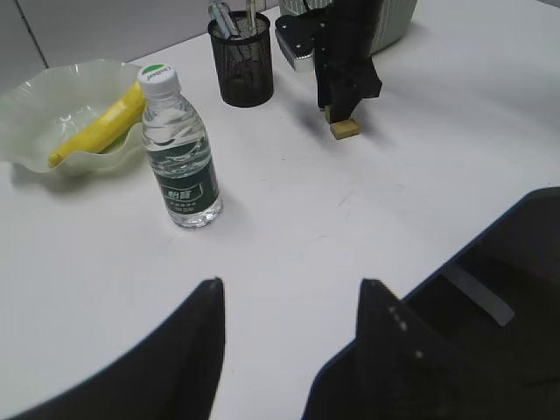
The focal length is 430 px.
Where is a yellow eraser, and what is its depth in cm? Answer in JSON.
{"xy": [345, 129], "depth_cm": 53.6}
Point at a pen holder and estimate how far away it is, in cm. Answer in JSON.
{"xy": [241, 59], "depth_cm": 54.5}
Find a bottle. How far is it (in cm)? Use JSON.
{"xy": [176, 137], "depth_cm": 37.0}
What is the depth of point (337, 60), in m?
0.464
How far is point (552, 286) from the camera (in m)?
1.121
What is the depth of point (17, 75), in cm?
61.5
